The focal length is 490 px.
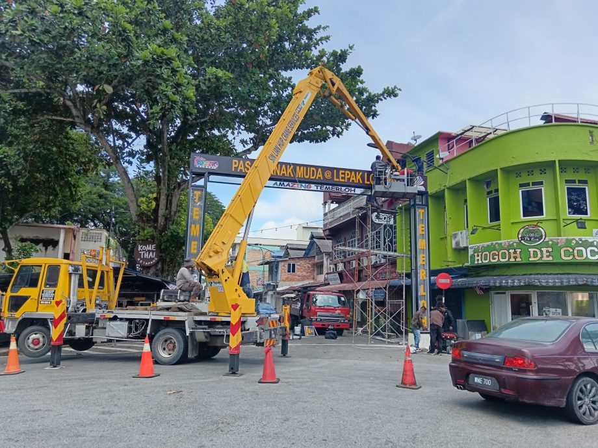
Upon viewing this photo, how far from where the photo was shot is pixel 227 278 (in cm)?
1086

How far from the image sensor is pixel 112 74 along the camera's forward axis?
1462cm

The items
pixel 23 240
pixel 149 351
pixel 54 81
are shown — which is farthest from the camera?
pixel 23 240

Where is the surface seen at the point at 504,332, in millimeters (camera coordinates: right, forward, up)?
(3165, 7617, -1681)

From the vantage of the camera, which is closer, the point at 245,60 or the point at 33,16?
the point at 33,16

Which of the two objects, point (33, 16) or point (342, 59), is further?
point (342, 59)

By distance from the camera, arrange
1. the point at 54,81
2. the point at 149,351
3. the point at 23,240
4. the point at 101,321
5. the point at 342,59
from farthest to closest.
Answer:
1. the point at 23,240
2. the point at 342,59
3. the point at 54,81
4. the point at 101,321
5. the point at 149,351

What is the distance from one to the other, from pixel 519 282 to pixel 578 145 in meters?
5.45

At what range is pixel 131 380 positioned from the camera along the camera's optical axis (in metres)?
9.09

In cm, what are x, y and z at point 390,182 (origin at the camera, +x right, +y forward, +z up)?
(358, 1919, 163)

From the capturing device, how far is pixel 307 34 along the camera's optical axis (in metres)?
20.0

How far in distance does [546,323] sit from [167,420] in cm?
558

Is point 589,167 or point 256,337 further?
point 589,167

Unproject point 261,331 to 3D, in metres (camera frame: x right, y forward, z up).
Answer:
(-0.84, 11.13, -2.43)

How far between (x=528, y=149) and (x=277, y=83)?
9721 mm

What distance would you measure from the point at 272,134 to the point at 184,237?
771cm

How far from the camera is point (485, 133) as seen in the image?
2347 cm

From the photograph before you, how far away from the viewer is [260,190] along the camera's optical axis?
41.3 feet

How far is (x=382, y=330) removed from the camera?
27000mm

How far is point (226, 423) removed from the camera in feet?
20.0

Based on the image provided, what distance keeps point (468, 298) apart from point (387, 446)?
16.7 meters

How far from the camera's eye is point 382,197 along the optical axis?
64.5 ft

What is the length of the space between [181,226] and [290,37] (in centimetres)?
927
